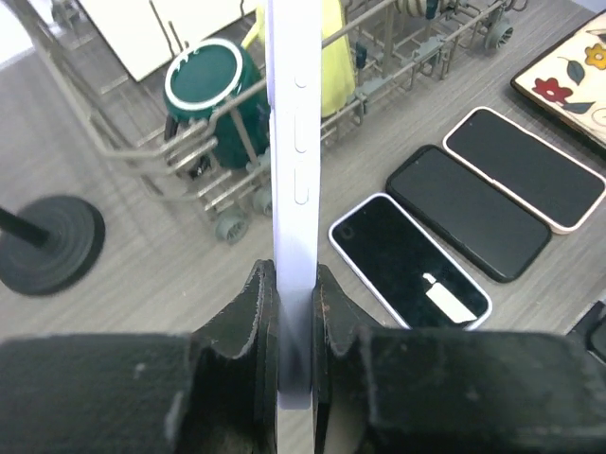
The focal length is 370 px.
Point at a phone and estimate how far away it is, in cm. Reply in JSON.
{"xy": [411, 274], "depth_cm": 33.4}
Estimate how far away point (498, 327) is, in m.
0.318
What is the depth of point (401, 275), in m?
0.335
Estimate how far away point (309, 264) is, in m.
0.108
